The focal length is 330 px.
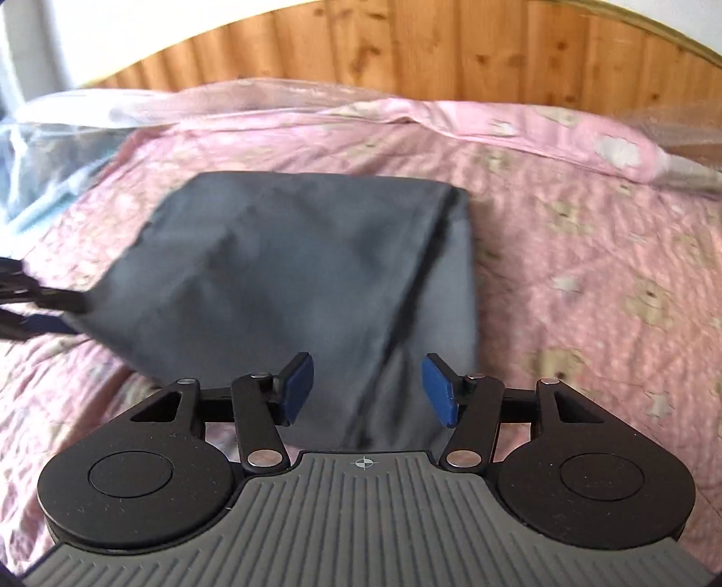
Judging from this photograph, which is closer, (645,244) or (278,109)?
(645,244)

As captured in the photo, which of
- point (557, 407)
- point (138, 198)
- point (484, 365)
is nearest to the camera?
point (557, 407)

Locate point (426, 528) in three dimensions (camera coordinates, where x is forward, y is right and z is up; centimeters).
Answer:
(4.3, 1.0, -3.8)

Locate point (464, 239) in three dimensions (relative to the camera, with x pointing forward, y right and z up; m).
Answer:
(0.233, 0.072, 0.034)

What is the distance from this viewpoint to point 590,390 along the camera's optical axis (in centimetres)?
15.8

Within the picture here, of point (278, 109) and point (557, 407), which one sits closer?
point (557, 407)

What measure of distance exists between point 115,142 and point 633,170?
942 millimetres

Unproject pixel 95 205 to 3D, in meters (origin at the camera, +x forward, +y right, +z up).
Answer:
(0.423, -0.444, 0.136)

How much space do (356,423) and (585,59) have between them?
476 millimetres

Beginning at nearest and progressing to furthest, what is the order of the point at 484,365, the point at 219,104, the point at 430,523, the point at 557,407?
the point at 430,523, the point at 557,407, the point at 484,365, the point at 219,104

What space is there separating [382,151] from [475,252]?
0.600ft

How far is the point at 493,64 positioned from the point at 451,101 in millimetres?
82

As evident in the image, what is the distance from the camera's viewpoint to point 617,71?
277 mm

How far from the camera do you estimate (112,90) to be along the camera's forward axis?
1.412 ft

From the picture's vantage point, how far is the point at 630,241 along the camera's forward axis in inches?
9.05

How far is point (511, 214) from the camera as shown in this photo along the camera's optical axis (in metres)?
0.268

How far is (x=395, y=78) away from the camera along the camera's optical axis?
41.6cm

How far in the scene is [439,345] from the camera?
0.609 feet

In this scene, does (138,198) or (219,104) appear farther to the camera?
(219,104)

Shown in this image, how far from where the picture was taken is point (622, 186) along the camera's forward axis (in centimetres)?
28.4

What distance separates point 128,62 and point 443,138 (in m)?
0.698

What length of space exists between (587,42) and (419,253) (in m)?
0.376

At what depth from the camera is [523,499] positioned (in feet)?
0.153
